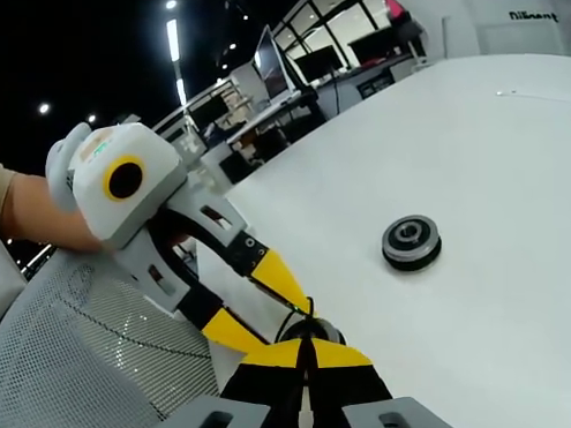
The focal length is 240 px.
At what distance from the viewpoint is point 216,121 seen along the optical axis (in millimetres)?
3349

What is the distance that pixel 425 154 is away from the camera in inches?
9.92

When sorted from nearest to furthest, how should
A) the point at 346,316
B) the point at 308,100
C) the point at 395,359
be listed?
the point at 395,359
the point at 346,316
the point at 308,100

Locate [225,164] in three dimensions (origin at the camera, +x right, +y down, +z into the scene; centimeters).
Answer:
(-87.8, -71.8, 342.9)

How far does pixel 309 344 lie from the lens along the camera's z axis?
9.9 centimetres

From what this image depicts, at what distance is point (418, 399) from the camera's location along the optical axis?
82mm

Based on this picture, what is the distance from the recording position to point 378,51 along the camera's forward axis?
2.23 metres

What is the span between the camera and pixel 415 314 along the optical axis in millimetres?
123

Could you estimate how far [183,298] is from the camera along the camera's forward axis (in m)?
0.13

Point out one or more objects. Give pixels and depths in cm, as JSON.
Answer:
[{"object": "wheel", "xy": [310, 329], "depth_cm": 13.1}]

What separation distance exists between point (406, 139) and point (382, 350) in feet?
0.96

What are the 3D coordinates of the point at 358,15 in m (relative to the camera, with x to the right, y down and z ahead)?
(0.976, -2.915, 2.564)

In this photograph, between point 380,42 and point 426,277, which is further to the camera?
point 380,42

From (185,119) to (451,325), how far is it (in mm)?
5449

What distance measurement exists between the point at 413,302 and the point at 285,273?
0.271ft

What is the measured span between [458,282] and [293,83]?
0.72 meters

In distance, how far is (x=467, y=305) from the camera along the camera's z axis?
0.10 meters

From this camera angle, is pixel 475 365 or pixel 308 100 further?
pixel 308 100
